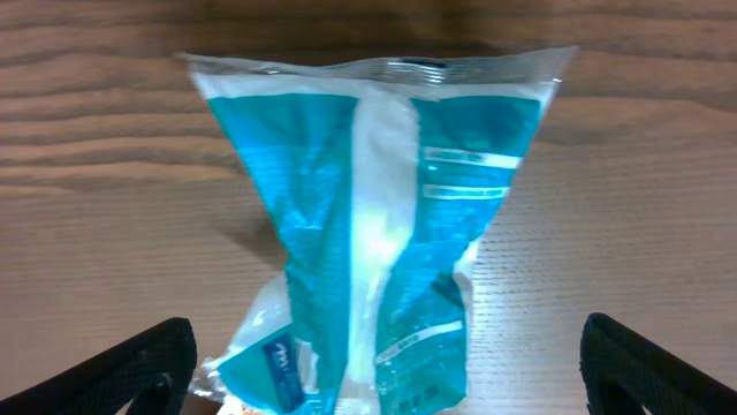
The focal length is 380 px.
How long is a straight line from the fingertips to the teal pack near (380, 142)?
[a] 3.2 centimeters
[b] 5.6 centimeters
b
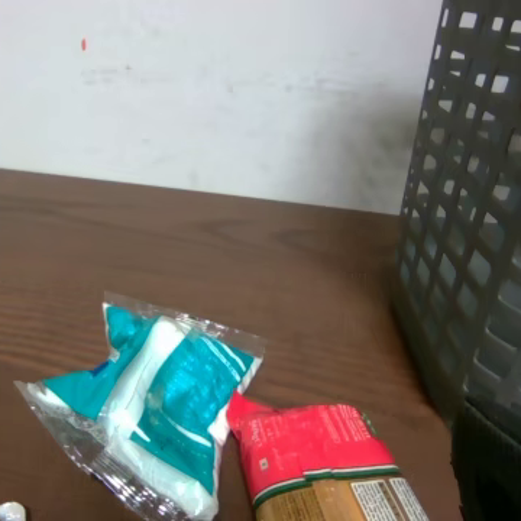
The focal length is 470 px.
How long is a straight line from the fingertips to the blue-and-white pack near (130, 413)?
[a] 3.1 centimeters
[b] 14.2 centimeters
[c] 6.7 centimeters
b
